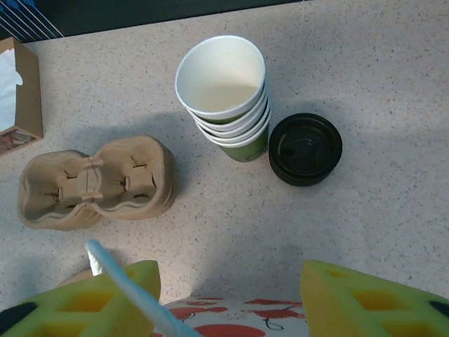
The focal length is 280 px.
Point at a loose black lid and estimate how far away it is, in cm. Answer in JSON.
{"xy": [305, 149], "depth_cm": 35.9}
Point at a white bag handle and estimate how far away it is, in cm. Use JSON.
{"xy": [127, 288], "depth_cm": 7.0}
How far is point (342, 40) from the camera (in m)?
0.440
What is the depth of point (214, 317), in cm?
23.6
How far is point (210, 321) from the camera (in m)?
0.222
